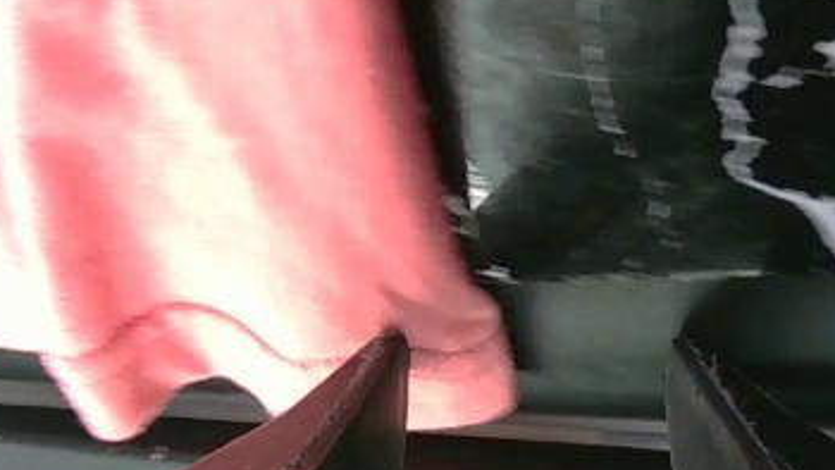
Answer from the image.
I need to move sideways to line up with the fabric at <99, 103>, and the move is 6.1 centimeters to the left.
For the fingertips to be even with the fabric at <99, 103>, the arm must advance 1.9 centimeters.
